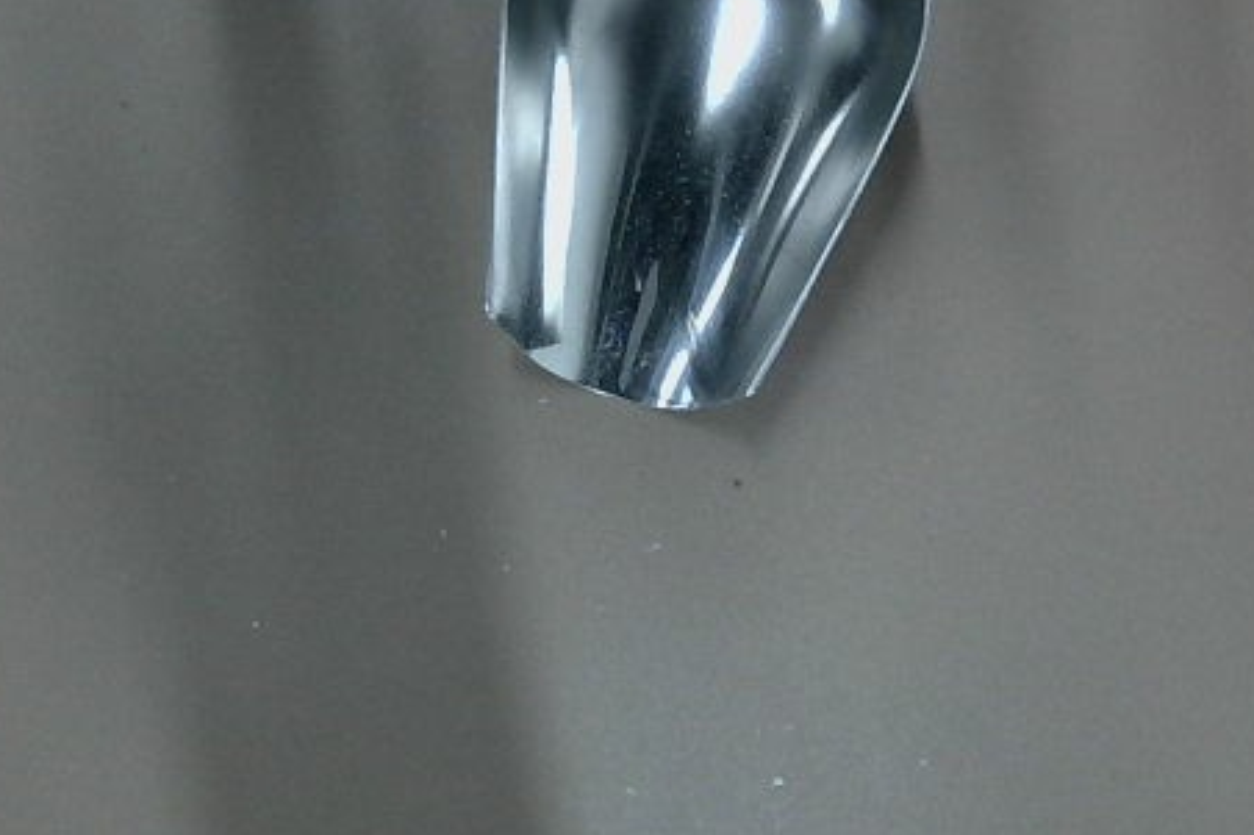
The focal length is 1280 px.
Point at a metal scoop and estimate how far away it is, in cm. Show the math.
Position in the image: (703, 101)
Opposite edges: (504, 23), (910, 84)
Apparent size = sqrt((910 - 504)^2 + (84 - 23)^2) = 411 px
Real size ≈ 9.5 cm
Distance = focal length * real size / apparent size = 1280 * 9.5 / 411 = 29.6 cm
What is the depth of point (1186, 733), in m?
0.34
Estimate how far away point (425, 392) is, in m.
0.33
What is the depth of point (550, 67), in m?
0.30
